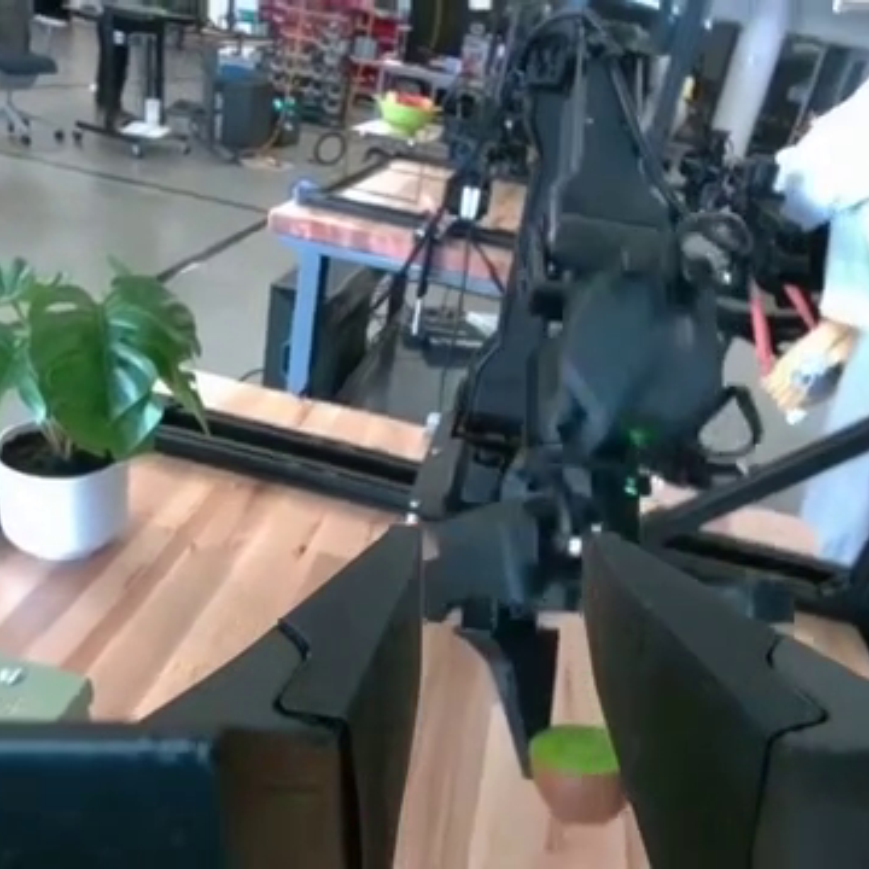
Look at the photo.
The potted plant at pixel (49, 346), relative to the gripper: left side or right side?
Left, judging by the image.
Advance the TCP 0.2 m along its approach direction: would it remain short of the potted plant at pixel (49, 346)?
yes
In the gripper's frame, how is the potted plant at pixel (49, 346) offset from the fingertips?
It's 0.245 m left, 0.052 m down and 0.369 m forward in the gripper's frame.
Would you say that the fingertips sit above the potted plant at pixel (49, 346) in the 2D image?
No.
